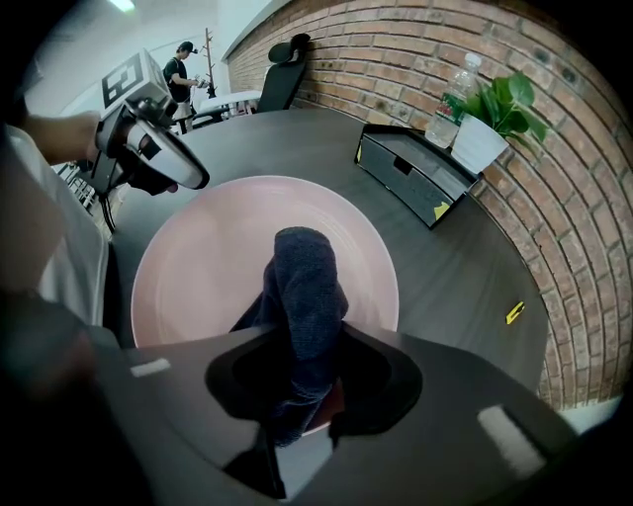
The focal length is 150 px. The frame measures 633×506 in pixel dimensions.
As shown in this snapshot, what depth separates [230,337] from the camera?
0.065 meters

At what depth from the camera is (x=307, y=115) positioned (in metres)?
0.476

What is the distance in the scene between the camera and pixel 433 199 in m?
0.179

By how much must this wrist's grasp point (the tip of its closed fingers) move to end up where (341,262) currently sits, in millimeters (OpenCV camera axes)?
(32, -36, 42)

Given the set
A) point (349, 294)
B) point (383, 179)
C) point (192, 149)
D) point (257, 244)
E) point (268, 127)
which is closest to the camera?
point (349, 294)

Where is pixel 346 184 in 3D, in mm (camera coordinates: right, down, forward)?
(51, -103, 240)

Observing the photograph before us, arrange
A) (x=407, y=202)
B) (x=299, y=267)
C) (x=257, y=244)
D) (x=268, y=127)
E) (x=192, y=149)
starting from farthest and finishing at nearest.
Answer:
(x=268, y=127)
(x=192, y=149)
(x=407, y=202)
(x=257, y=244)
(x=299, y=267)

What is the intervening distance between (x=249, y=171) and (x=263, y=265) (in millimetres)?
190

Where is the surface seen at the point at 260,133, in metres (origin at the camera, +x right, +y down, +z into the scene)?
(-0.154, -0.308, 0.343)

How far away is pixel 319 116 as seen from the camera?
48.1cm

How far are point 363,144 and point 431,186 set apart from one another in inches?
5.71

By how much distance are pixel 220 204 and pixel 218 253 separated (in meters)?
0.065

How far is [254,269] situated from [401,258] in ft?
0.570

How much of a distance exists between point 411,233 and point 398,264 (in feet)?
0.207

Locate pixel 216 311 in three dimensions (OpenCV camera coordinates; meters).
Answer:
(-0.096, 0.064, 0.121)

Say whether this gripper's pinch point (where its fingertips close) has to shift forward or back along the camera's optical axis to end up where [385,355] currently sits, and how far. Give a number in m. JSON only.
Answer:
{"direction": "back", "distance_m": 0.053}

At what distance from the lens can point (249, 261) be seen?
15.3 centimetres

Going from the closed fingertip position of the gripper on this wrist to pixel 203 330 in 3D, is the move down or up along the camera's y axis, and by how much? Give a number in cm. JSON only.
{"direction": "down", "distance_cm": 2.6}

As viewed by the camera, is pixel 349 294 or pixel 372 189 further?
pixel 372 189

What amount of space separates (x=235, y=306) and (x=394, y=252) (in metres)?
0.189

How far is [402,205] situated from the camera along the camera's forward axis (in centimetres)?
22.8

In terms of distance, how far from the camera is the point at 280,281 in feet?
0.306

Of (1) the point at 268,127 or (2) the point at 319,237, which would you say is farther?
(1) the point at 268,127

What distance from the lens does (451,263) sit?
6.96 inches

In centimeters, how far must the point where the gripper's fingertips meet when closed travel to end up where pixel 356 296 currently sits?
4.7

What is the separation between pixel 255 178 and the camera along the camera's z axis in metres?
0.175
